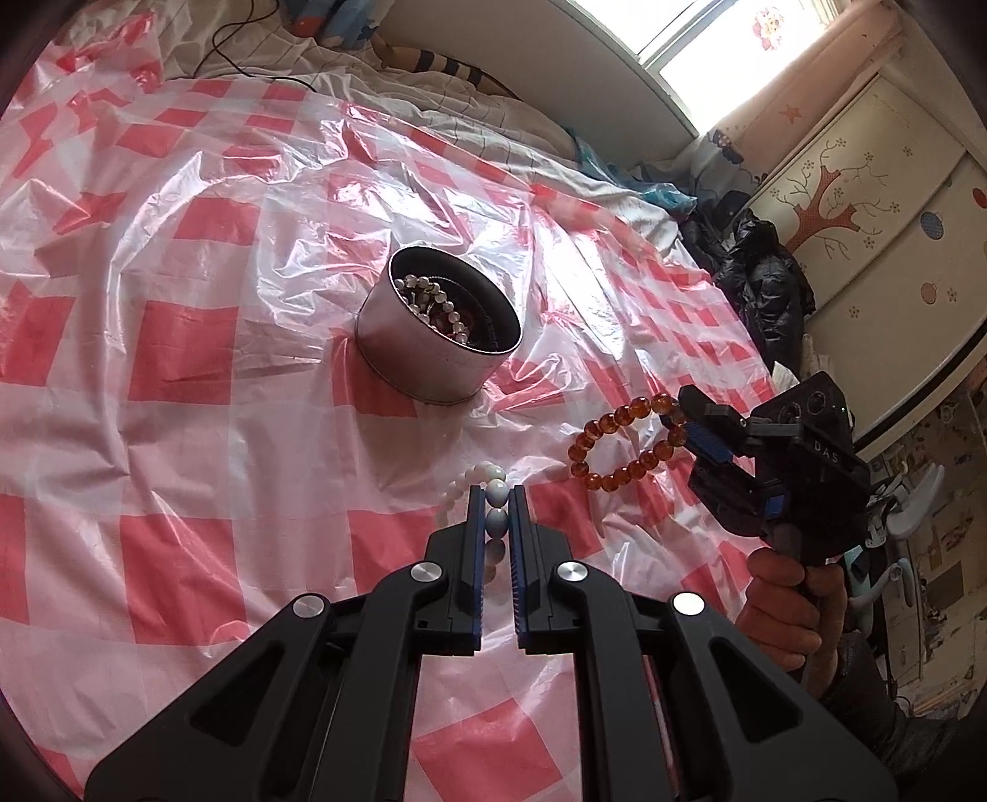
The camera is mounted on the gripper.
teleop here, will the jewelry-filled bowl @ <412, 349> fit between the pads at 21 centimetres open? yep
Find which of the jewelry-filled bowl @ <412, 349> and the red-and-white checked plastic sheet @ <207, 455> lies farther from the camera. the jewelry-filled bowl
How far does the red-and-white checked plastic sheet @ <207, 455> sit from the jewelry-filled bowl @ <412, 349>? 0.120 metres
